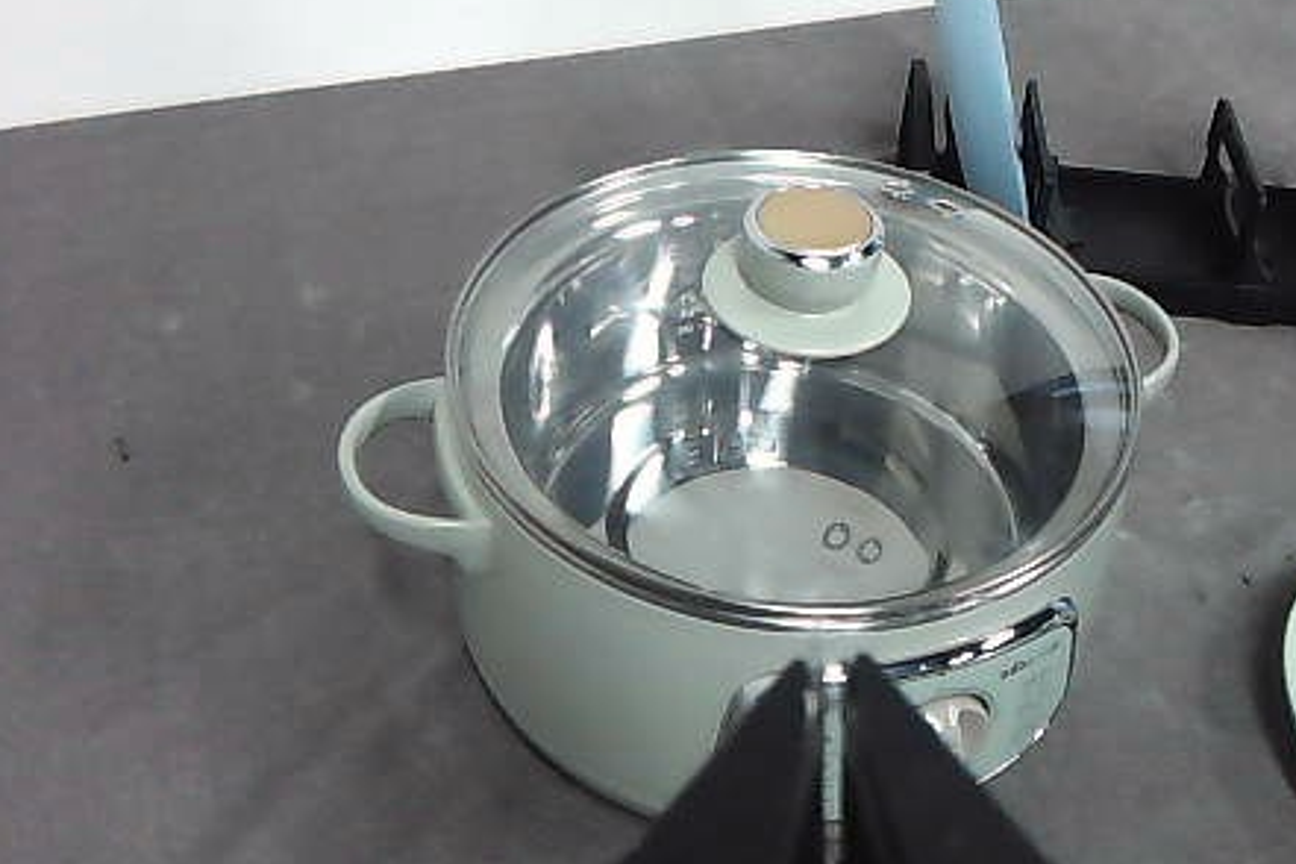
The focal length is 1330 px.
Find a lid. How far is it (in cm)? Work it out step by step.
Location: (806, 304)
Endpoints: (451, 387), (1138, 387)
Span in the image = 1138 - 451 = 687 px
Physical span: about 23.8 cm
Distance from the camera = focal length * physical span / span in the image = 1330 * 23.8 / 687 = 46.1 cm
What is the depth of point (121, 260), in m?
0.688
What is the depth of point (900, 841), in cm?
9.1
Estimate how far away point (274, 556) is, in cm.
55.6
